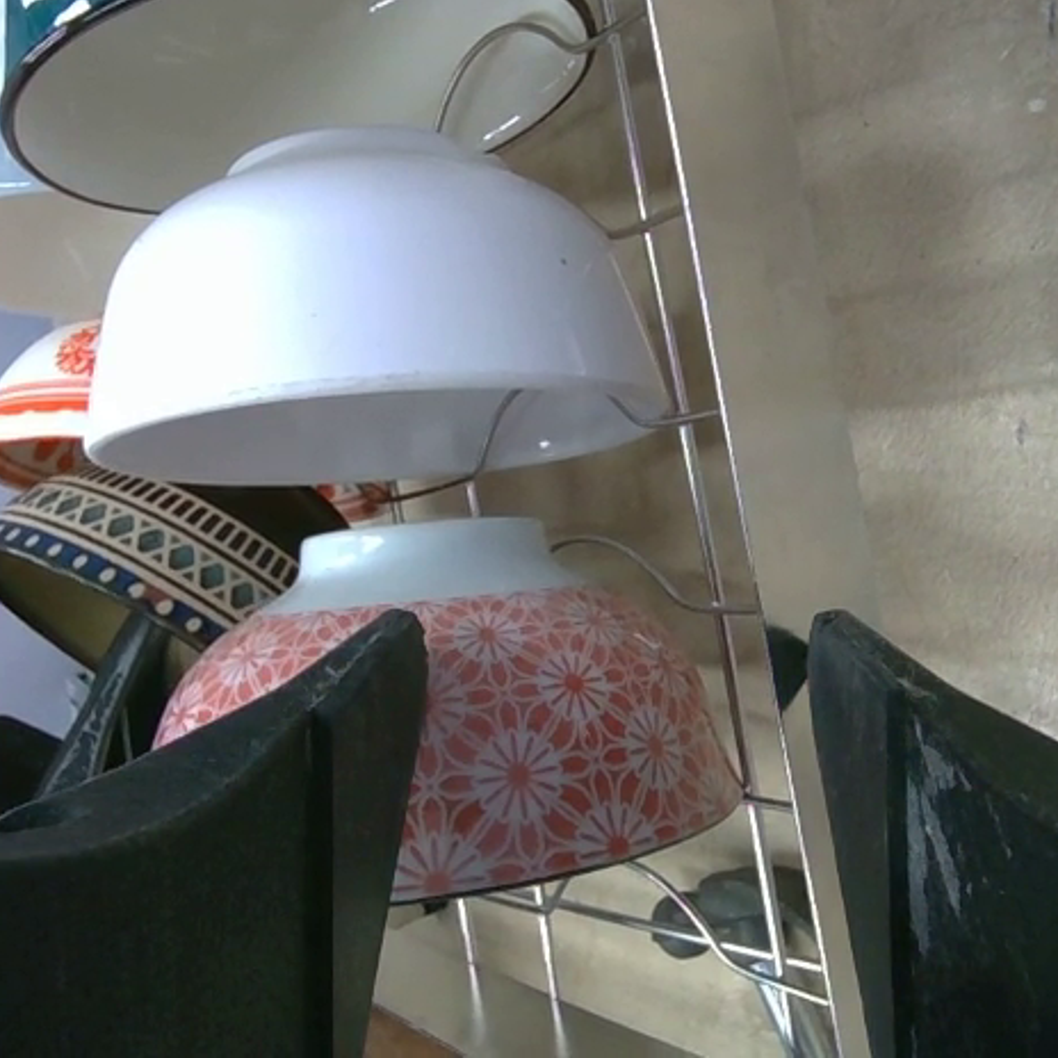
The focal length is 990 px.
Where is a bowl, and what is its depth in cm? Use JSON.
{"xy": [370, 293], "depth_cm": 16.2}
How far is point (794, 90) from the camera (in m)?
0.220
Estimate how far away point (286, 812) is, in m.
0.088
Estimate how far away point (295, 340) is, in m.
0.156
